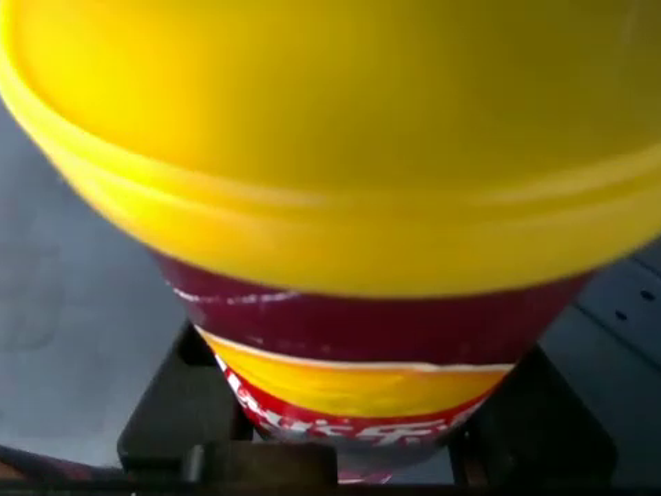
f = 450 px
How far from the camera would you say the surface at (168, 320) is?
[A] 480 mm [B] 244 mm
B
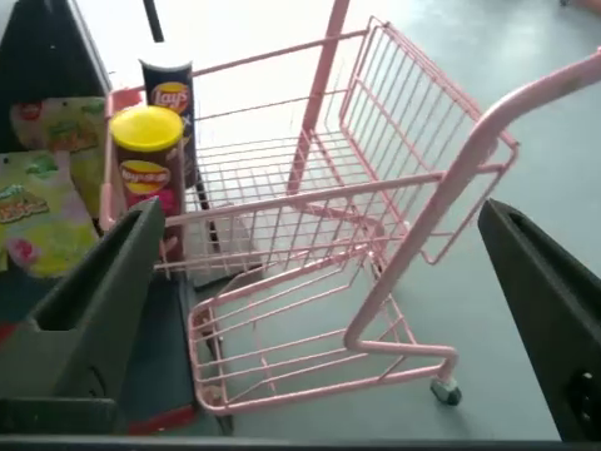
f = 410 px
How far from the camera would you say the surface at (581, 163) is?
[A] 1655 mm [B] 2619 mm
A
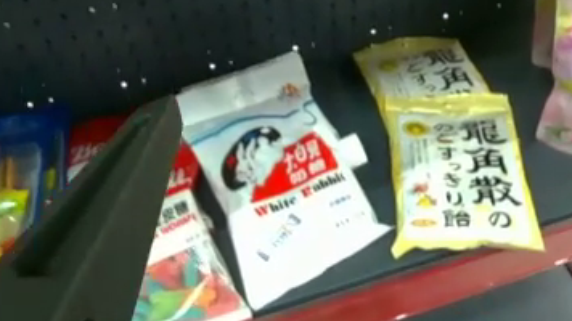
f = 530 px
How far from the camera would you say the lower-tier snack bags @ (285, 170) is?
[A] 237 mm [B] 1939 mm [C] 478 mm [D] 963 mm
C
